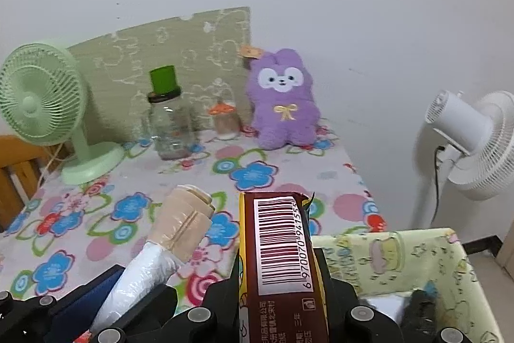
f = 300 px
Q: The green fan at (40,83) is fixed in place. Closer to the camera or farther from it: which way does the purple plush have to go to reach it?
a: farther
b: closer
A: b
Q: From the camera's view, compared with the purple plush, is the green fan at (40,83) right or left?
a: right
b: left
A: b
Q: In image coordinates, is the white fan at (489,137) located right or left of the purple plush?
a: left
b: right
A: b
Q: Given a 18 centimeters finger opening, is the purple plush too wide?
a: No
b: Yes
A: a
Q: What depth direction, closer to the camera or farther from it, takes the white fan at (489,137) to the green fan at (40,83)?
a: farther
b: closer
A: b
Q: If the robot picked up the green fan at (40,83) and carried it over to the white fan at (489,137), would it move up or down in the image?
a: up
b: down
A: b
